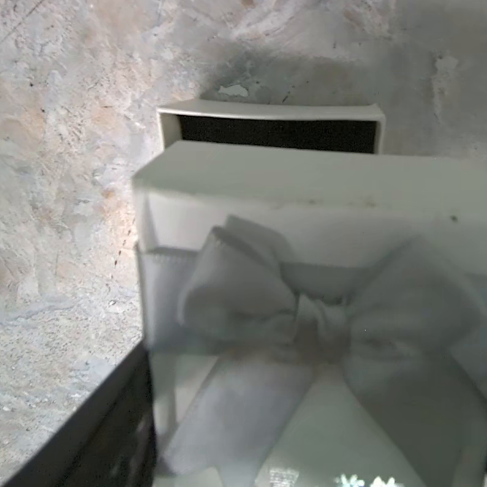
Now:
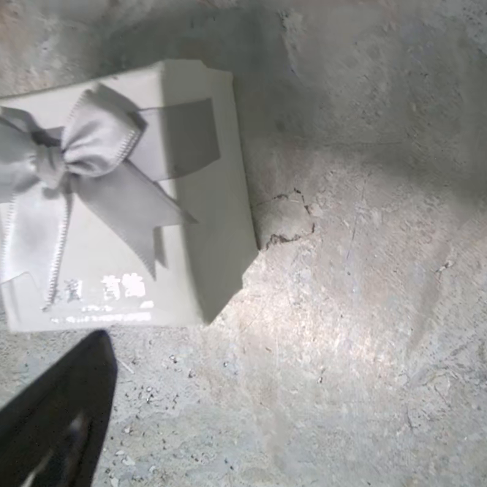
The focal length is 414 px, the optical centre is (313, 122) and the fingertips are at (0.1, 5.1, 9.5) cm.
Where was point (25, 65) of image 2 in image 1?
[128, 49]
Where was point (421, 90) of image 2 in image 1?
out of view
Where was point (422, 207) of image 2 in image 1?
out of view
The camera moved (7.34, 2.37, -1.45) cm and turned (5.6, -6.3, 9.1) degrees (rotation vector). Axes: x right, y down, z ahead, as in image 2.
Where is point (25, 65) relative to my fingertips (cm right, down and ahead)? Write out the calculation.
In image 1: (128, 49)
Lens distortion: small
With the camera's turn undone = (128, 49) rotated by (-5.6, 6.3, -9.1) degrees = (176, 117)
Parallax in x = 176 - 25 = 151 px
Pixels from centre = 176 - 313 = -137 px
Depth = (focal length · move right - pixels from centre · move ahead) / parallax = (414 · 7.34 - (-137) · (-1.45)) / 151 = (3038.76 - 198.65) / 151 = 2840.11 / 151 = 18.8 cm
Right of the camera ≈ -13.2 cm
Down from the camera ≈ -2.4 cm
From the fingertips = (right, down, depth) - fingertips = (-13.2, -2.4, 18.8) - (0.1, 5.1, 9.5) = (-13.3, -7.5, 9.3) cm
If I closed now, would that point be between the fingertips? no
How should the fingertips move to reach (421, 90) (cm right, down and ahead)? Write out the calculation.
In image 1: out of view, so can't triangulate
Depth ≈ 16.2 cm
Right of the camera = (x - centre x) · depth / focal length = (421 - 313) · 16.2 / 414 = 4.2 cm
Down from the camera = (y - centre y) · depth / focal length = (90 - 122) · 16.2 / 414 = -1.3 cm
From the fingertips = (right, down, depth) - fingertips = (4.2, -1.3, 16.2) - (0.1, 5.1, 9.5) = (4.1, -6.4, 6.7) cm
If I closed now, would that point be between the fingertips? no
